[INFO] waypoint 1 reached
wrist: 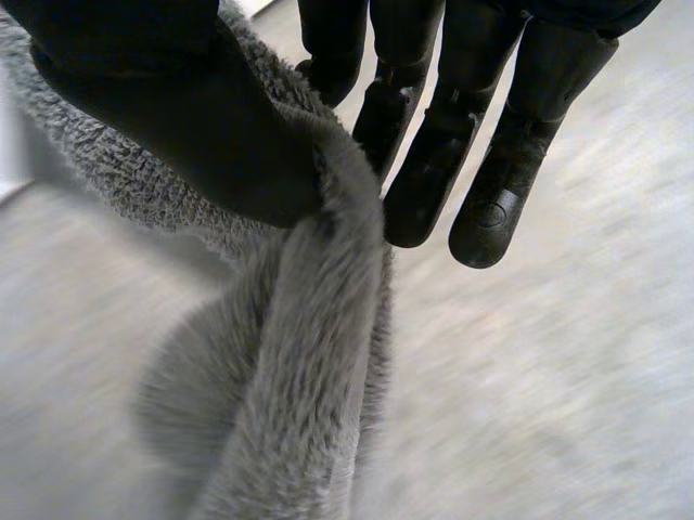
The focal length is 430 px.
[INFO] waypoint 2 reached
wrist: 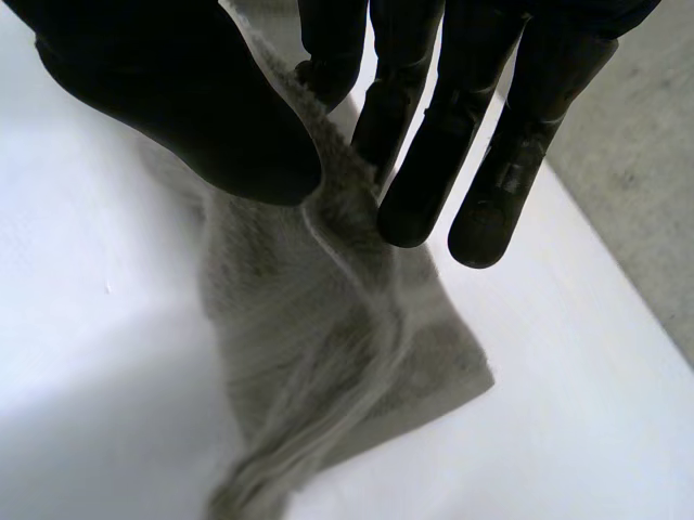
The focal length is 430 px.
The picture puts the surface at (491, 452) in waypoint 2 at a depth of 37.7 cm.
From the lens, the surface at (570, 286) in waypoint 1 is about 55.3 cm away.
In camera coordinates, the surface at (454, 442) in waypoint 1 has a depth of 50.7 cm.
